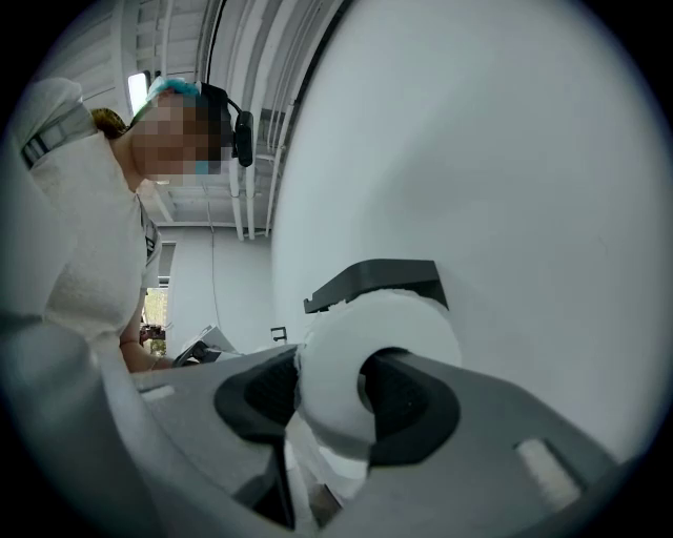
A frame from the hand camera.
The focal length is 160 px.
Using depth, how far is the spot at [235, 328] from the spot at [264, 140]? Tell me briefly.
Best guess: 243 cm.

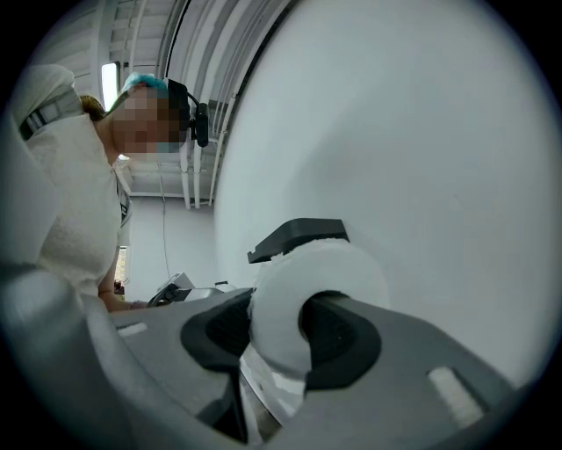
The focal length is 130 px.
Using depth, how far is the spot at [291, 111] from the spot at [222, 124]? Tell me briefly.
Best guess: 150 cm.

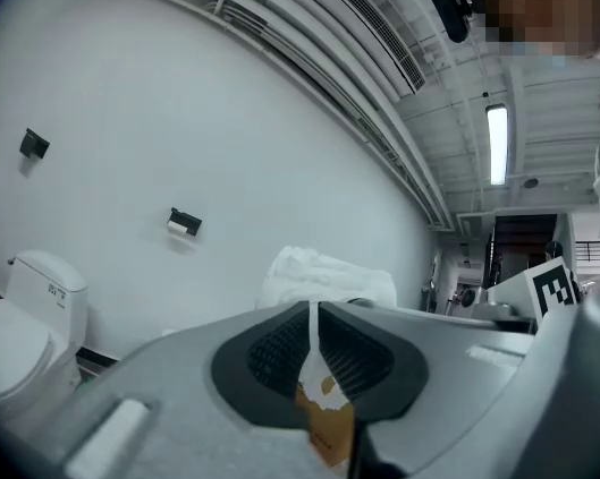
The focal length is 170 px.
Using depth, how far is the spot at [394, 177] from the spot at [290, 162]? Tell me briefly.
Best guess: 190 cm.

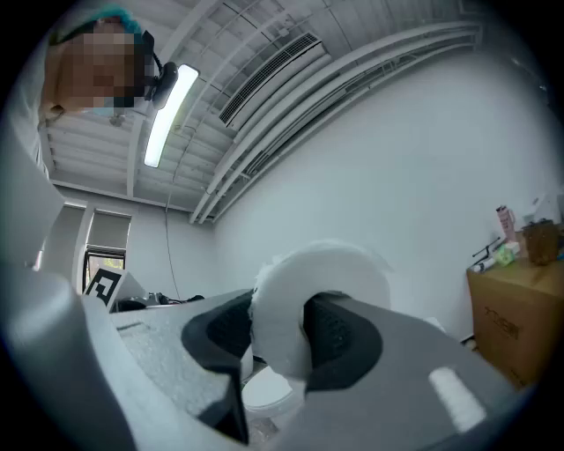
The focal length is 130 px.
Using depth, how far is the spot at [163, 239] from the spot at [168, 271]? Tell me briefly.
Best guess: 61 cm.

